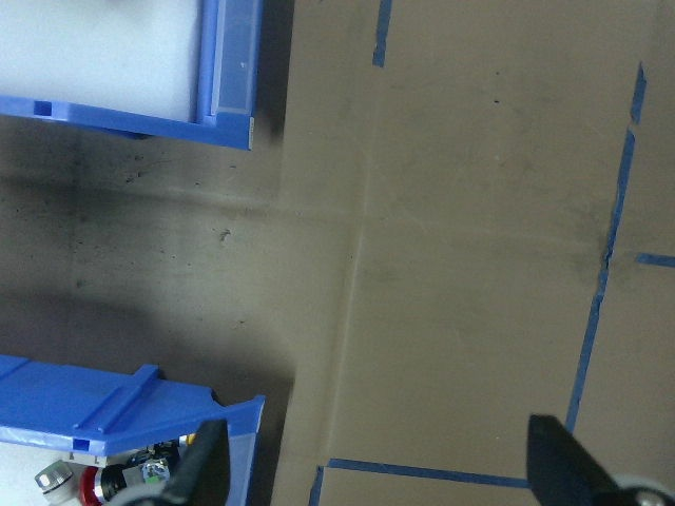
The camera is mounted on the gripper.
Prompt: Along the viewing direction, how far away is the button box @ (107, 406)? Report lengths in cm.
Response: ~37.3cm.

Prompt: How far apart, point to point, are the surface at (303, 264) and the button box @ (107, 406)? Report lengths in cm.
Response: ~19.1cm.

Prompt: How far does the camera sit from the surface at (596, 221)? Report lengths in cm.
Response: ~43.9cm.

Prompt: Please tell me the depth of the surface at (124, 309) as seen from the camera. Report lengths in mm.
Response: ~436mm.

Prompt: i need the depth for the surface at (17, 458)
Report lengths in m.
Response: ~0.438m.

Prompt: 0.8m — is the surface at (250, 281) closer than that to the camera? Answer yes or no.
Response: Yes.

